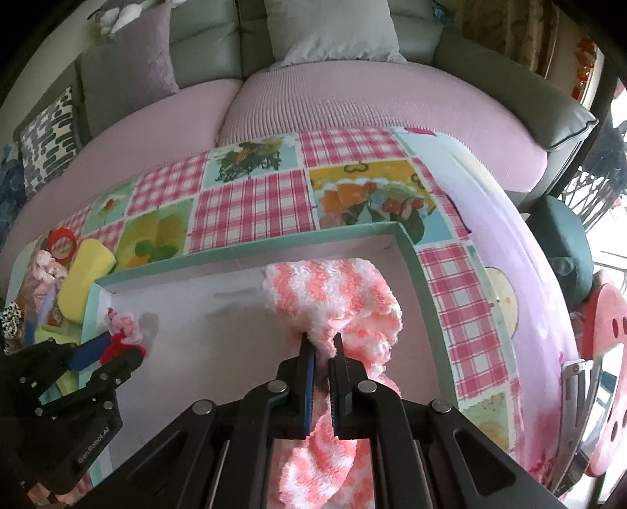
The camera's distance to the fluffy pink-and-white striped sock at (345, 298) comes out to five inches.
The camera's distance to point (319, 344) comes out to four inches.
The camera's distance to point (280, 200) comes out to nine inches.
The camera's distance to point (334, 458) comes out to four inches.
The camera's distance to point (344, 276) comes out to five inches.
